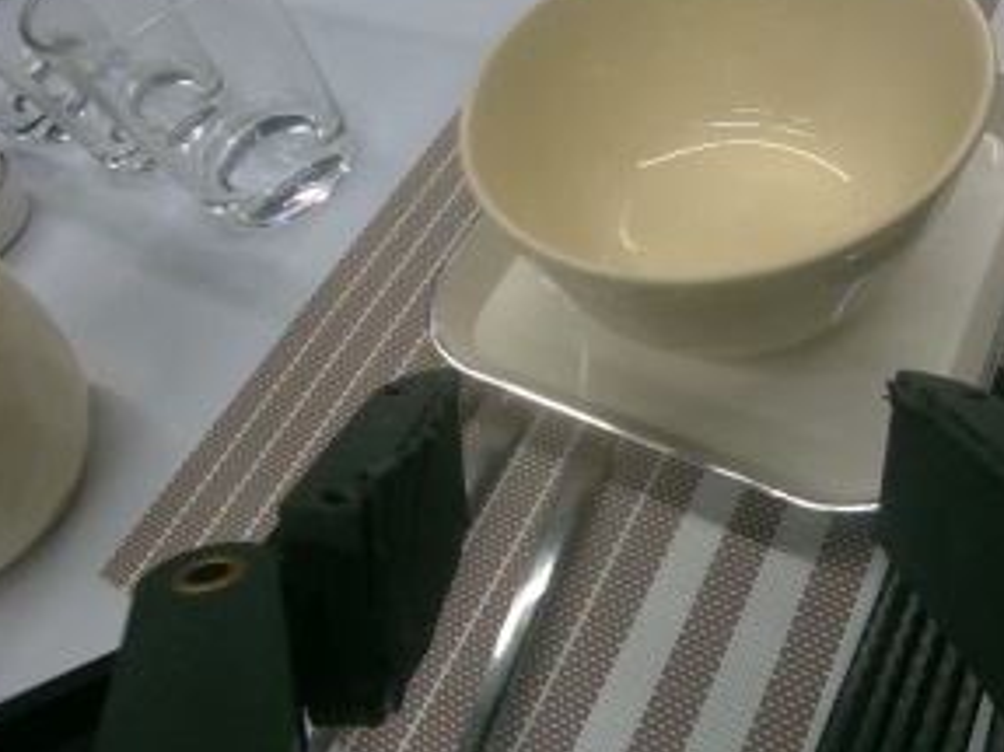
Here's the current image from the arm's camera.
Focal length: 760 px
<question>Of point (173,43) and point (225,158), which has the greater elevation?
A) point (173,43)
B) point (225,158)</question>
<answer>A)</answer>
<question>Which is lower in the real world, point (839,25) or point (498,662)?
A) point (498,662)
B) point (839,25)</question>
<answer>A)</answer>
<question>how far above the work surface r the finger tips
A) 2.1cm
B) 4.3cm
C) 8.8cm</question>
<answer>C)</answer>
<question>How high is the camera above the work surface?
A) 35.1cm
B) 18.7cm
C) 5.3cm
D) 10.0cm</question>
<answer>B)</answer>
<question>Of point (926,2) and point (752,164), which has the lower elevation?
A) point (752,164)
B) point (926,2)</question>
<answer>A)</answer>
